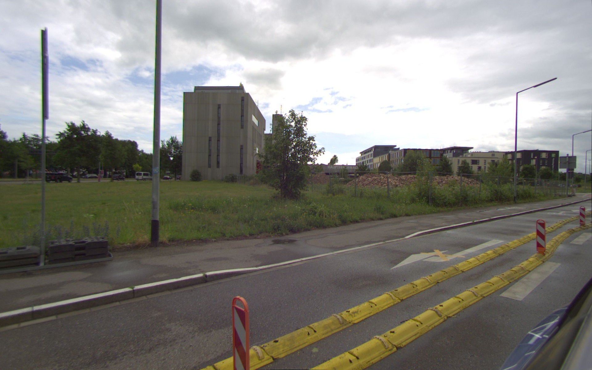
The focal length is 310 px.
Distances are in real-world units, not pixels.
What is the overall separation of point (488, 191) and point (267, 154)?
15462 millimetres

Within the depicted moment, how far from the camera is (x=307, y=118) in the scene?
61.0 ft

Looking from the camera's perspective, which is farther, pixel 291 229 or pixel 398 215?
pixel 398 215

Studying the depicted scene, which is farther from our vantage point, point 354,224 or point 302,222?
point 354,224

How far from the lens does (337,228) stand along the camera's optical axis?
31.7ft

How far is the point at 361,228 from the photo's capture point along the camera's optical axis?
383 inches

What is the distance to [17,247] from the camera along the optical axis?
4737 mm

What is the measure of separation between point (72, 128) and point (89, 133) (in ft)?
8.46

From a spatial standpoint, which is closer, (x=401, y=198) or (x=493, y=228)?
(x=493, y=228)

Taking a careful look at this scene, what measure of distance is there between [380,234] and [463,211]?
8826 mm

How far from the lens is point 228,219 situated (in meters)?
9.76

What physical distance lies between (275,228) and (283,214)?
4.42ft

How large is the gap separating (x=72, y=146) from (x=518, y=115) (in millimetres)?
62598

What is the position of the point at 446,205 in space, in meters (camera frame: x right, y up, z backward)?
(8.54, -1.25, -16.91)

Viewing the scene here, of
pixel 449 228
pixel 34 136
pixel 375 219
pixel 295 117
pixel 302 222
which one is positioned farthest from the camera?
pixel 34 136

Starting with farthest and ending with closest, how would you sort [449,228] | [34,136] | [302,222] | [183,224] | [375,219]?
[34,136]
[375,219]
[449,228]
[302,222]
[183,224]

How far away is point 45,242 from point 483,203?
72.0 feet

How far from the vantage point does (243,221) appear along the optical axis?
9.46m

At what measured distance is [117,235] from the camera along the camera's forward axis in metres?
7.02

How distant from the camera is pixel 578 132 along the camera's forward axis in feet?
138

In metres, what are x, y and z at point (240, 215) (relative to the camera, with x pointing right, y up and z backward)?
(-1.67, -1.07, -9.87)

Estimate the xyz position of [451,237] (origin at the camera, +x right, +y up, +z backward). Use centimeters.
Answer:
(437, -149, -841)

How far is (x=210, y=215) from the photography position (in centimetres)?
1093
